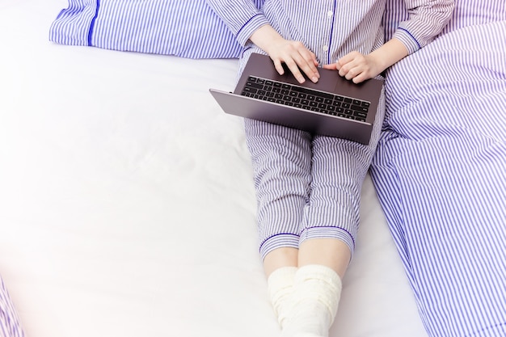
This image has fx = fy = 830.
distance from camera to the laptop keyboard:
1.8 m
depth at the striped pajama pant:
1.8 m
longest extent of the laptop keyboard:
0.3 m
